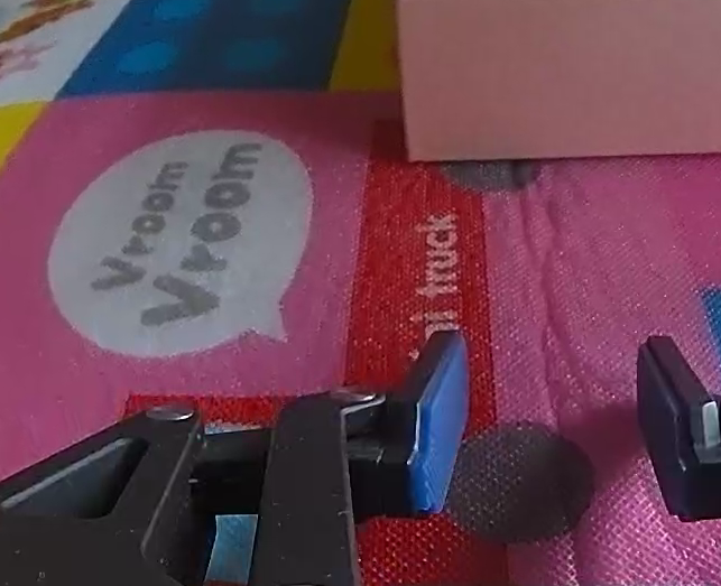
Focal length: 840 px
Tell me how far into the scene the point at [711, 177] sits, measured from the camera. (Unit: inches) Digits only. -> 8.3
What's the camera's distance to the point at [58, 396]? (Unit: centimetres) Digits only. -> 17.6
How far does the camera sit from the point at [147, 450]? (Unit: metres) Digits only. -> 0.094
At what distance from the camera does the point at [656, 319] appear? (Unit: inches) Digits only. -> 7.0
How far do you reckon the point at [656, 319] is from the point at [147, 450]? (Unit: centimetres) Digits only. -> 12.3
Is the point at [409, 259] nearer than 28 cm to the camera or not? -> yep
